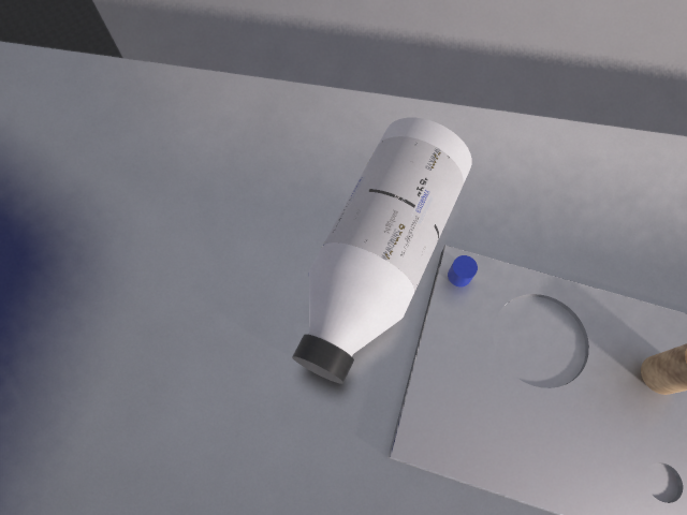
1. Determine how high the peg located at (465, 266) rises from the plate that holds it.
1.5 centimeters
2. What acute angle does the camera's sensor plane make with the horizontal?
23 deg
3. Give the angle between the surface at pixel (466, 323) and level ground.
0 deg
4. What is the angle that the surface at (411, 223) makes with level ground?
27 deg
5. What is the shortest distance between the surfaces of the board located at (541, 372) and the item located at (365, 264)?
0.9 centimeters
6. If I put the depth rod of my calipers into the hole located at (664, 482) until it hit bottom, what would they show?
0.4 centimeters
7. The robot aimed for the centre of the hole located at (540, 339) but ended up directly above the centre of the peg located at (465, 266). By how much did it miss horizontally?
5.8 centimeters
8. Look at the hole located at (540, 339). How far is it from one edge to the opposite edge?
5.4 centimeters
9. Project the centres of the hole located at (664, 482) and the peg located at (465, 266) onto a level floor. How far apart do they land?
14.8 centimeters
